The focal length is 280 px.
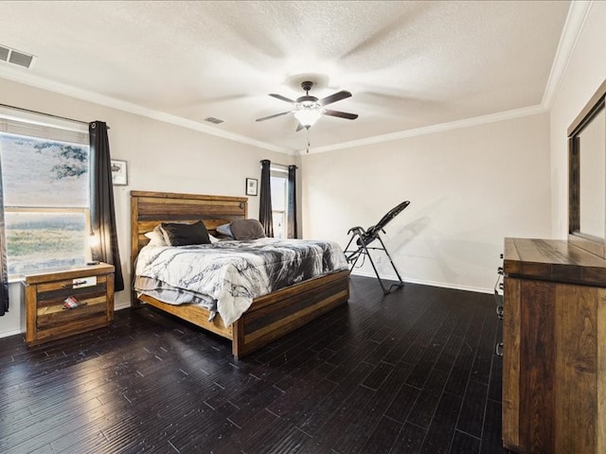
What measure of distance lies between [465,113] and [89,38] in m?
4.41

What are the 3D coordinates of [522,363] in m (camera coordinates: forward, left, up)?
(1.31, -1.03, -0.64)

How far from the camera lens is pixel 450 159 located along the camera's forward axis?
178 inches

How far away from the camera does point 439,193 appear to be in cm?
463

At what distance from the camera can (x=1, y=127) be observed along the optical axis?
2.75m

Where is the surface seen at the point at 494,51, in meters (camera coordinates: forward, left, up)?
(2.48, -1.69, 1.55)

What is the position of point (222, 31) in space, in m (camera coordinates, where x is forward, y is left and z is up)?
(2.22, 0.64, 1.55)

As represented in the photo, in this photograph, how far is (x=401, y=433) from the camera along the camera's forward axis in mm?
1563

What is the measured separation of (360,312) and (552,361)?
91.3 inches

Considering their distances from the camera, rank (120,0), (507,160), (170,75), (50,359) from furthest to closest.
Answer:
(507,160) → (170,75) → (50,359) → (120,0)

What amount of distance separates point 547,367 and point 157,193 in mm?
4297

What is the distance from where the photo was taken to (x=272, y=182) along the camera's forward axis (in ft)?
19.5

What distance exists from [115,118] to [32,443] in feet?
11.2

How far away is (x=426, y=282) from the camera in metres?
4.79

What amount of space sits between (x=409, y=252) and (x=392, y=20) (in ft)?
12.1

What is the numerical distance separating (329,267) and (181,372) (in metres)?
1.97

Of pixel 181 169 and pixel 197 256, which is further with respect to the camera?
pixel 181 169

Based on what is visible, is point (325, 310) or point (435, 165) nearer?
point (325, 310)

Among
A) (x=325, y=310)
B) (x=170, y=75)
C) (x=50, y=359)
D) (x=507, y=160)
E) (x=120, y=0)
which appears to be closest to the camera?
(x=120, y=0)

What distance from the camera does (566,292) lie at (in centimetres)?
123

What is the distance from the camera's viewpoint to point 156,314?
3500 mm

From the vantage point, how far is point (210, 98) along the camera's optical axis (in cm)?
351

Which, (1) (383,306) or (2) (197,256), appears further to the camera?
(1) (383,306)
